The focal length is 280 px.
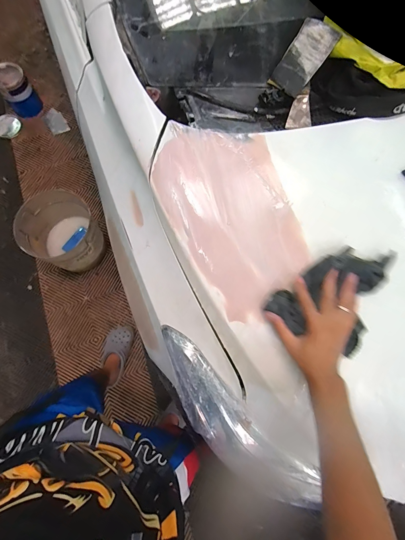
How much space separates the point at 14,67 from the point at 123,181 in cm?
164.3

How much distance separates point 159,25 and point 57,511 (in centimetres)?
73.6

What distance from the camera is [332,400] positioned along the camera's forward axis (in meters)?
0.40

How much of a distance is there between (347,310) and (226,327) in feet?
0.67

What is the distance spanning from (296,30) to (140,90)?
1.026 ft

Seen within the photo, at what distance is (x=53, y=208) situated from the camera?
1.30 m

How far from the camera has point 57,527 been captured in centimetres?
27.1

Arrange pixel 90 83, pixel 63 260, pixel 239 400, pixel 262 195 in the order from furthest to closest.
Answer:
pixel 63 260
pixel 90 83
pixel 239 400
pixel 262 195

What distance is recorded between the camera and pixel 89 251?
50.06 inches

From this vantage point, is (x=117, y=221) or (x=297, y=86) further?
(x=117, y=221)

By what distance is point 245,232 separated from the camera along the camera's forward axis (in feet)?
1.62

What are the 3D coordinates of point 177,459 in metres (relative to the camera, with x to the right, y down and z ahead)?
(-0.049, 0.370, 0.546)

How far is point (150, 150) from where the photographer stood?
1.646 feet

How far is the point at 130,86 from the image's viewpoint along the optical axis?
0.50 meters

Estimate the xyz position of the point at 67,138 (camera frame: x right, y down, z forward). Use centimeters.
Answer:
(-78.2, -76.6, 162.8)

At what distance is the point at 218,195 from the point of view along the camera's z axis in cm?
49.5

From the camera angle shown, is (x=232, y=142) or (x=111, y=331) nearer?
(x=232, y=142)

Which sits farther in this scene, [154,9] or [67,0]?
[67,0]

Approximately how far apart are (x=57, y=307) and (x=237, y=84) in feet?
4.21

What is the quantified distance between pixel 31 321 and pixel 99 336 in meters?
0.34

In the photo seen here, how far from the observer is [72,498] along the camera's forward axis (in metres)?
0.30

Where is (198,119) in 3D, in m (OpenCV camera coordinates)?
(-0.008, -0.280, 0.519)

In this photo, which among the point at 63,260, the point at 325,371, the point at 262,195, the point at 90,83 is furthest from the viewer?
the point at 63,260
